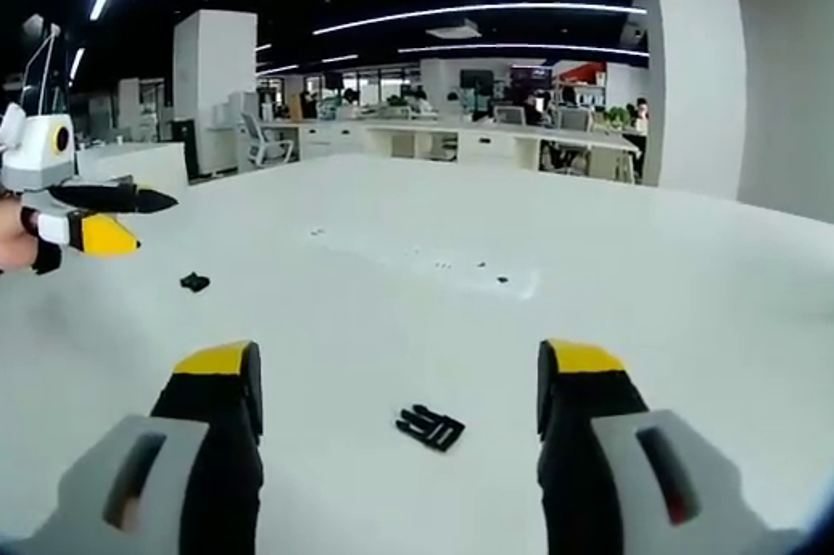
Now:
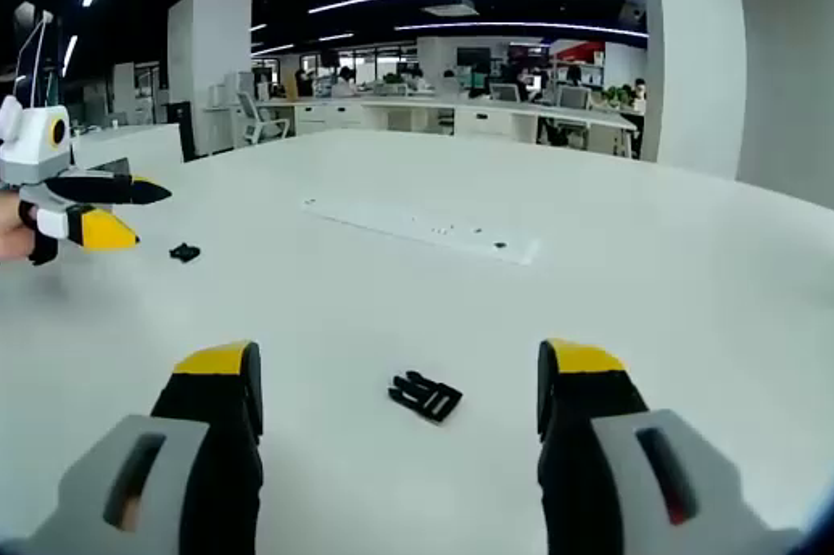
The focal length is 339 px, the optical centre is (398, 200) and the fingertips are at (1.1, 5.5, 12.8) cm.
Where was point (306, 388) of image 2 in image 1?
[314, 419]
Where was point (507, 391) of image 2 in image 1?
[508, 421]
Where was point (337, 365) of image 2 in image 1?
[344, 398]
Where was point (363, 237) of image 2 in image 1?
[367, 269]
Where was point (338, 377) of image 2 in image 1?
[346, 409]
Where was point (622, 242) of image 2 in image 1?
[621, 271]
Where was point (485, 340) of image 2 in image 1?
[487, 372]
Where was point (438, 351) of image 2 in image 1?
[442, 384]
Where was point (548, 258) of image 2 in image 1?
[548, 290]
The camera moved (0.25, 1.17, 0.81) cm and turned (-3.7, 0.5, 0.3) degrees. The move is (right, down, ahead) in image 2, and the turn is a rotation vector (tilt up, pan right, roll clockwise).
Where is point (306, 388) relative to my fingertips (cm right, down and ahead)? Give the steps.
In image 1: (314, 419)
Lens distortion: too large to triangulate
Estimated depth ≈ 14.6 cm
Right of the camera ≈ -4.6 cm
Down from the camera ≈ 9.4 cm
Offset = (right, down, depth) − fingertips = (-4.6, 9.4, 14.6) − (1.1, 5.5, 12.8) = (-5.7, 3.9, 1.8) cm
Between the fingers? no
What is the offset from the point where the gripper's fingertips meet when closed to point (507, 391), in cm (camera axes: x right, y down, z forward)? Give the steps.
In image 1: (508, 421)
Lens distortion: too large to triangulate
Estimated depth ≈ 14.2 cm
Right of the camera ≈ 5.4 cm
Down from the camera ≈ 9.5 cm
Offset = (right, down, depth) − fingertips = (5.4, 9.5, 14.2) − (1.1, 5.5, 12.8) = (4.3, 4.0, 1.4) cm
Between the fingers? no
